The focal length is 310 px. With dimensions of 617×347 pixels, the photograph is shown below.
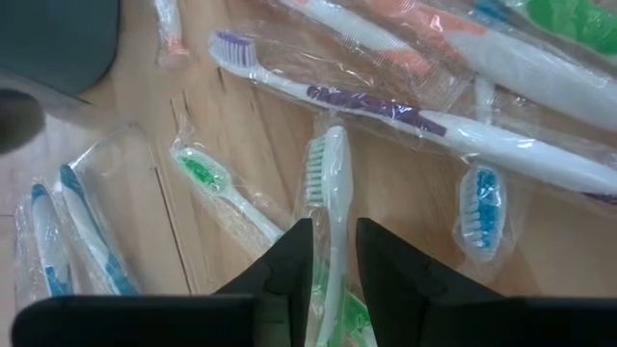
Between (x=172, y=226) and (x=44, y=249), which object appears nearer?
(x=172, y=226)

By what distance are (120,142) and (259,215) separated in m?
0.11

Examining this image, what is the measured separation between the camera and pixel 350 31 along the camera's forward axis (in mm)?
129

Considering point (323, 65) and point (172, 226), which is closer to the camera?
point (323, 65)

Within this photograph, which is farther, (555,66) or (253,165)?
(253,165)

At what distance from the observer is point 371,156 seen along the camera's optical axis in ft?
0.41

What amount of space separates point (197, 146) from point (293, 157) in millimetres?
59

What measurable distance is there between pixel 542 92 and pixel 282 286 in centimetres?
9.9

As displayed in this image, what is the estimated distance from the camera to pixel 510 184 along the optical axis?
98 millimetres

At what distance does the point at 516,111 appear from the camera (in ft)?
0.33

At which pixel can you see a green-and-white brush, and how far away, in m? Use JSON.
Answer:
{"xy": [328, 206], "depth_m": 0.122}

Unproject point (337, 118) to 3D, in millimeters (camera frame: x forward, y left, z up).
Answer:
(131, -12, 25)

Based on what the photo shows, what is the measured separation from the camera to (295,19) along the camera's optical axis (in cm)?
14.5

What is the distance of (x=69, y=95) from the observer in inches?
8.36

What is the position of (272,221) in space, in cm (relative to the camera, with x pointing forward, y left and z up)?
(14.1, 1.7, -2.0)

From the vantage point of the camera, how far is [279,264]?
0.227 feet

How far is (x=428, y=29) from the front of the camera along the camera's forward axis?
0.374 feet

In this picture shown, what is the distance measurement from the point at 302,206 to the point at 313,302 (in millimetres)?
39
